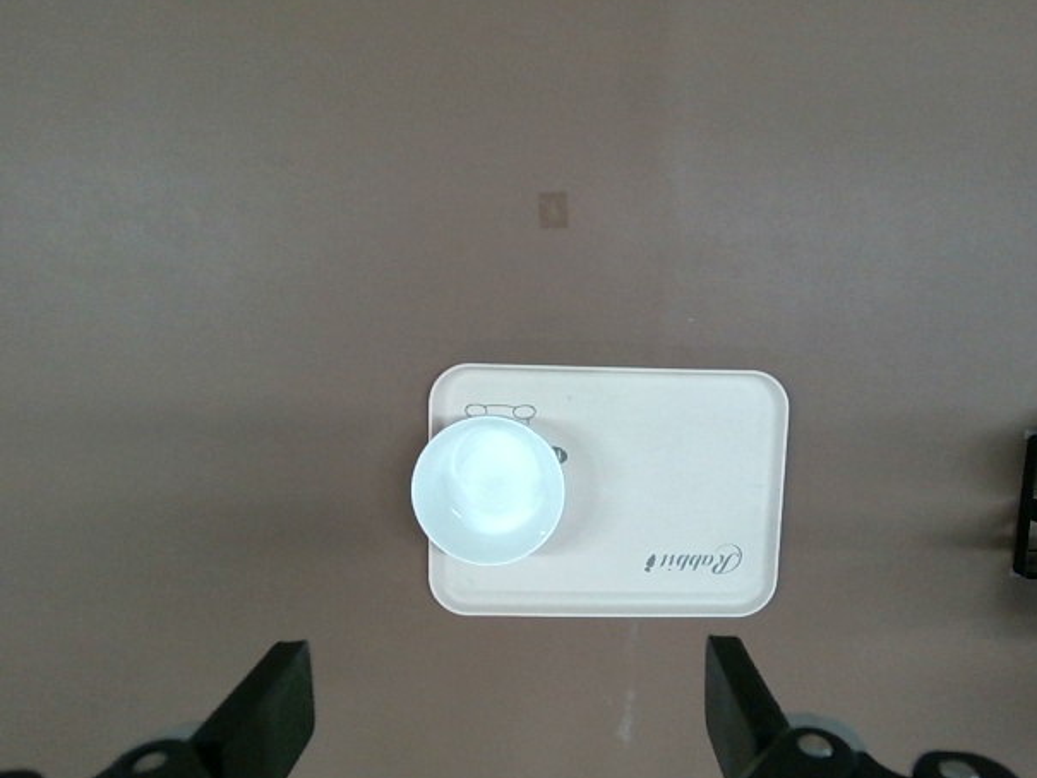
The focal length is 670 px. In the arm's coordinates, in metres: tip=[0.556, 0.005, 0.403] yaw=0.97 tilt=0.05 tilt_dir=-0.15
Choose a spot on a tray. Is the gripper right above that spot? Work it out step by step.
Tray: at (672, 453)
Going straight down, the gripper lands at: (531, 409)
Gap right in the picture ≈ 0.121 m
Gap up in the picture ≈ -0.042 m
Picture right, in the arm's axes = (cos(yaw), sin(yaw)) = (cos(0.97), sin(0.97)) = (0.565, 0.825)
Picture up, in the arm's axes = (-sin(yaw), cos(yaw)) = (-0.825, 0.565)
Move = gap right × picture right + gap up × picture up = 0.121 × (0.565, 0.825) + (-0.042) × (-0.825, 0.565) = (0.103, 0.076) m
New position = tip + move = (0.556, 0.005) + (0.103, 0.076) = (0.659, 0.081) m
Length of the move = √(0.103² + 0.076²) = 0.128 m
Lined up (within 0.02 m)? 0.128 ≥ 0.02, so no
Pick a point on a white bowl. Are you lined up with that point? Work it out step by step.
White bowl: at (489, 477)
Going straight down, the gripper lands at: (531, 409)
Gap right in the picture ≈ -0.037 m
Gap up in the picture ≈ -0.054 m
Picture right, in the arm's axes = (cos(yaw), sin(yaw)) = (cos(0.97), sin(0.97)) = (0.565, 0.825)
Picture up, in the arm's axes = (-sin(yaw), cos(yaw)) = (-0.825, 0.565)
Move = gap right × picture right + gap up × picture up = -0.037 × (0.565, 0.825) + (-0.054) × (-0.825, 0.565) = (0.024, -0.061) m
New position = tip + move = (0.556, 0.005) + (0.024, -0.061) = (0.580, -0.056) m
Length of the move = √(0.024² + (-0.061)²) = 0.066 m
Lined up (within 0.02 m)? 0.066 ≥ 0.02, so no
